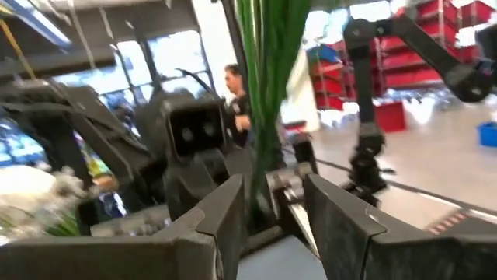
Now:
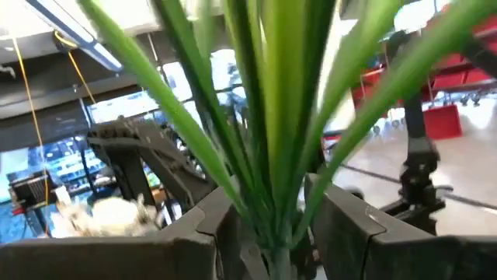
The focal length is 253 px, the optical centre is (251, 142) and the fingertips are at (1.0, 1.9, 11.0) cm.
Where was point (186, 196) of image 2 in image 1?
[125, 169]
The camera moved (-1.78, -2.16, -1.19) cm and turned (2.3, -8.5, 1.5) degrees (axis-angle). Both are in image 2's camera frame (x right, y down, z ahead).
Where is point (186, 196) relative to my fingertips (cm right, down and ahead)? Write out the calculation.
In image 1: (125, 169)
Lens distortion: small, but there's too little parallax to triangulate reliably
Estimated depth: about 35.4 cm
Right of the camera = (x - centre x) * depth / focal length = (186 - 251) * 35.4 / 253 = -9.1 cm
Down from the camera = (y - centre y) * depth / focal length = (196 - 142) * 35.4 / 253 = 7.6 cm
From the fingertips = (right, down, depth) - fingertips = (-9.1, 7.6, 35.4) - (1.0, 1.9, 11.0) = (-10.1, 5.7, 24.4) cm
Between the fingers? no
